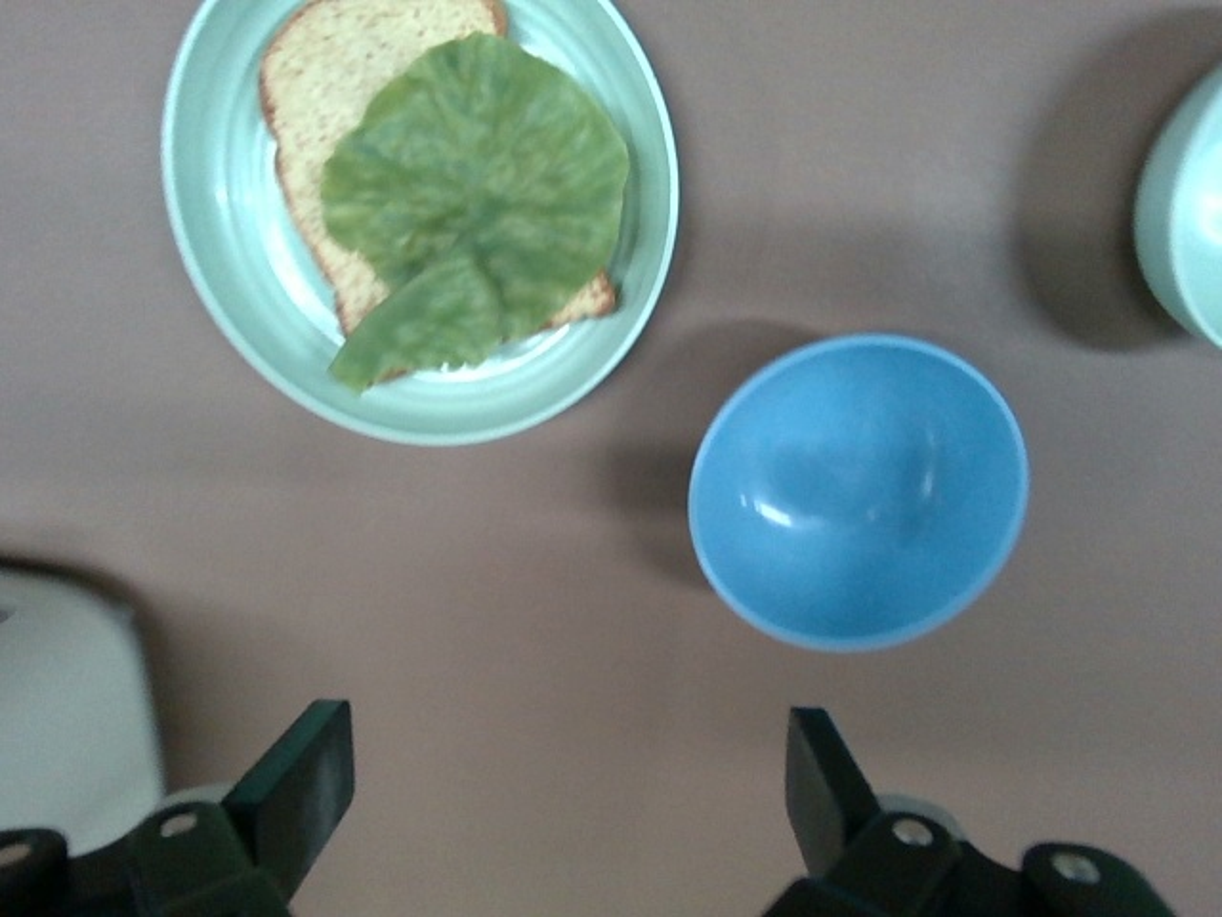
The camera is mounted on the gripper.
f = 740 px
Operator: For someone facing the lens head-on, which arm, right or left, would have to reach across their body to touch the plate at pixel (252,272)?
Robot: left
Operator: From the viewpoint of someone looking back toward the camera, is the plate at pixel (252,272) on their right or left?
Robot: right
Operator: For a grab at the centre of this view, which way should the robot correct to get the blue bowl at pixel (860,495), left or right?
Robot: right
